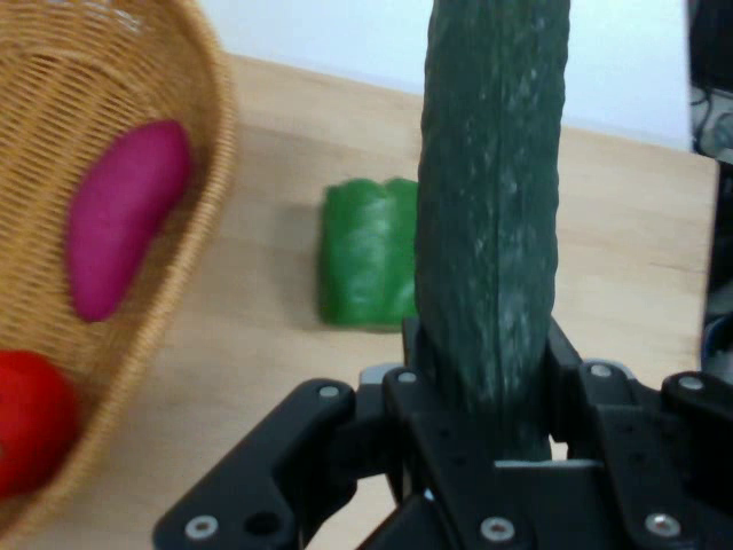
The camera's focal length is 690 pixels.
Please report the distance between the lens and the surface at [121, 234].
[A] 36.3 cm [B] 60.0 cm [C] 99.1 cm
A
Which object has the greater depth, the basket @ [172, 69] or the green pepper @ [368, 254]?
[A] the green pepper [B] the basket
B
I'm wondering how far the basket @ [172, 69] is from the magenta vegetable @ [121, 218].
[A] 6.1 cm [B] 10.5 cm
B
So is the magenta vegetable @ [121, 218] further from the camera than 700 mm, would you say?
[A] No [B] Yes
A
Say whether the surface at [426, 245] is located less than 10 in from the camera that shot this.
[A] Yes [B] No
A
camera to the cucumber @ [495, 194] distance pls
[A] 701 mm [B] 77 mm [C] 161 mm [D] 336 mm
C
